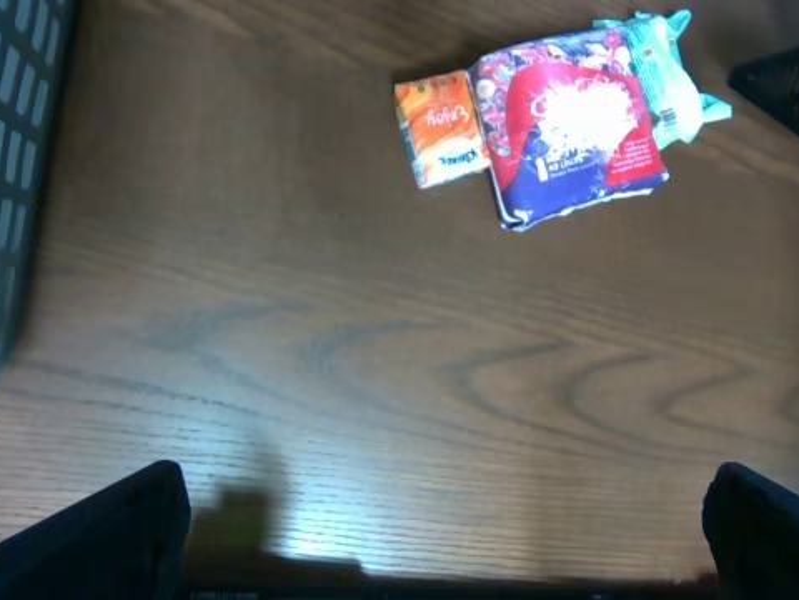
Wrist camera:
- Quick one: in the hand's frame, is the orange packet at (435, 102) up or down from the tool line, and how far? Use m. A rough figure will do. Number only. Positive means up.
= 0.03
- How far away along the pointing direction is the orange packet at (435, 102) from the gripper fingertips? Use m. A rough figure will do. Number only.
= 0.34
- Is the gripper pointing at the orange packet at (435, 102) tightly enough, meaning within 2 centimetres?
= no
